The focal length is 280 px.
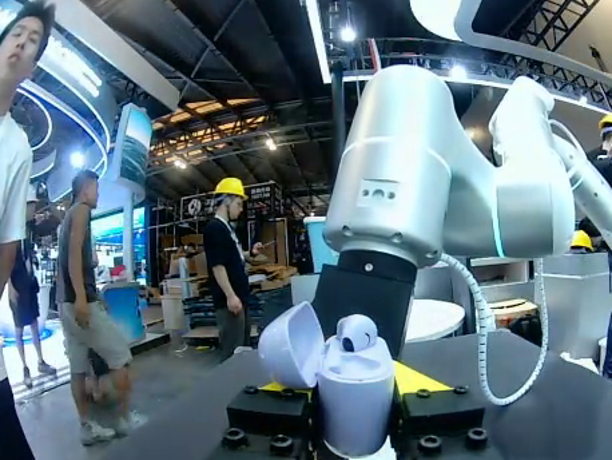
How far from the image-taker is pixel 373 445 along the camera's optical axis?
2.91 inches

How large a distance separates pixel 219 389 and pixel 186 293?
3453mm

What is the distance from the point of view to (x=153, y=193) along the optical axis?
6357 mm

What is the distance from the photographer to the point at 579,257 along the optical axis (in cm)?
117.2

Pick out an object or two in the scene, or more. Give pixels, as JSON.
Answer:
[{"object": "case", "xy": [356, 399]}]

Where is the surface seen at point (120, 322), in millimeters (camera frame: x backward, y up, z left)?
(-2505, -930, 2103)

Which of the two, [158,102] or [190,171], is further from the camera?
[190,171]

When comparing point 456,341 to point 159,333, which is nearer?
point 456,341

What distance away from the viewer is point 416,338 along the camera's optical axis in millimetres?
689

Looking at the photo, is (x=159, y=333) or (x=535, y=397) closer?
(x=535, y=397)

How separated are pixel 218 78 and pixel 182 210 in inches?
122.77

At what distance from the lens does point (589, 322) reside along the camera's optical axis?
1077 mm

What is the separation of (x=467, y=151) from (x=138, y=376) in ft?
9.05

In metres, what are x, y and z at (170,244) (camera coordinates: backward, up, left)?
(-6.049, -0.253, 3.193)

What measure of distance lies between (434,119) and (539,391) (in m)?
0.38

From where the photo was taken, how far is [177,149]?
5.76 meters

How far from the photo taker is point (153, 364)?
228.5 cm

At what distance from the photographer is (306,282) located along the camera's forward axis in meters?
1.41
